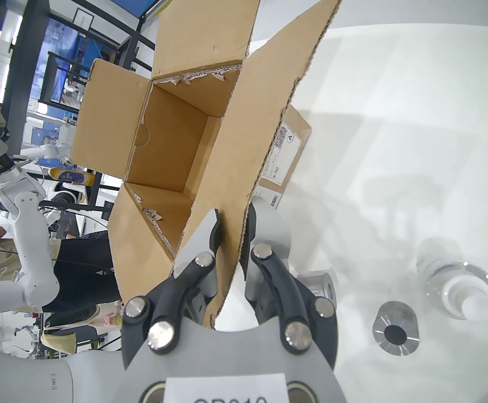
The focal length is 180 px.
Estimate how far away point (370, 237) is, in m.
0.223
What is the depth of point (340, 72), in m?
0.269
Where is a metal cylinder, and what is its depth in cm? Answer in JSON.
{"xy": [396, 328], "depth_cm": 16.3}
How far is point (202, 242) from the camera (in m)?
0.098
